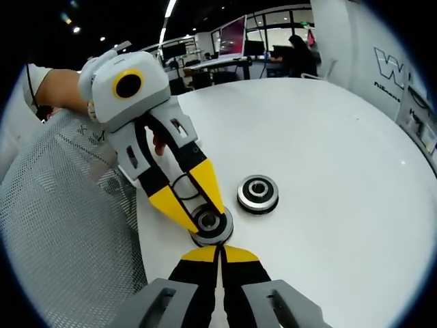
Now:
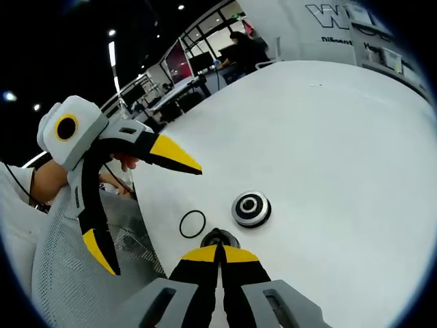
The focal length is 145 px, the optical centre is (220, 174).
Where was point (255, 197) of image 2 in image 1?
[268, 183]
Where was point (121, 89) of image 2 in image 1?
[164, 42]
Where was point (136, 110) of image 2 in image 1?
[170, 66]
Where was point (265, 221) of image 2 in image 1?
[270, 210]
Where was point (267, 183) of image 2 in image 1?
[280, 177]
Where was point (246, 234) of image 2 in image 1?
[246, 218]
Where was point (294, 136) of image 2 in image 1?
[319, 148]
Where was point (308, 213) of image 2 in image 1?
[310, 223]
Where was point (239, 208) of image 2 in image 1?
[247, 188]
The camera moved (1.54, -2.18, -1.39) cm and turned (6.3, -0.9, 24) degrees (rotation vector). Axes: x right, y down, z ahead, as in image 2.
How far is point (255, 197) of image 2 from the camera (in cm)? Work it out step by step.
Match in image 1: (268, 183)
Lens distortion: small
With the camera's turn undone = (268, 183) rotated by (-6.3, 0.9, -24) degrees = (274, 178)
Shift in x = 274 - 255 = 19 px
Pixels from centre = 274 - 220 = 54 px
Depth = (focal length · move right - pixels from centre · move ahead) / shift = (145 · 1.54 - 54 · (-1.39)) / 19 = (223.3 - (-75.06)) / 19 = 298.36 / 19 = 15.7 cm
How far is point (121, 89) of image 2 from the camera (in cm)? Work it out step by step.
Match in image 1: (164, 42)
Lens distortion: too large to triangulate
Depth by eye ≈ 330.8 cm
